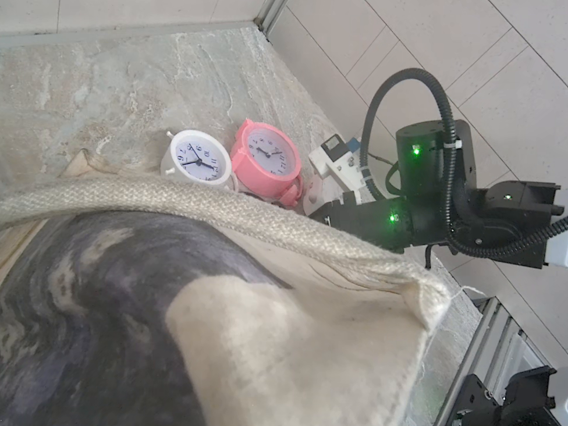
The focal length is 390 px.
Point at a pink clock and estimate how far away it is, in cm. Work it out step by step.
Position in the image: (265, 154)
Opposite edges: (231, 148), (300, 173)
Apparent span = √((300 − 231)² + (173 − 148)²) = 73 px
Physical span ≈ 11.0 cm
Distance = focal length × physical span / apparent span = 390 × 11.0 / 73 = 58.8 cm
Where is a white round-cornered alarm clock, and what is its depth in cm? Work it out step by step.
Position in the image: (195, 159)
Opposite edges: (167, 150), (231, 163)
Apparent span = √((231 − 167)² + (163 − 150)²) = 65 px
Physical span ≈ 9.1 cm
Distance = focal length × physical span / apparent span = 390 × 9.1 / 65 = 54.6 cm
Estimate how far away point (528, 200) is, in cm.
37.8
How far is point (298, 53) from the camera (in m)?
0.833
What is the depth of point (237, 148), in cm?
56.6
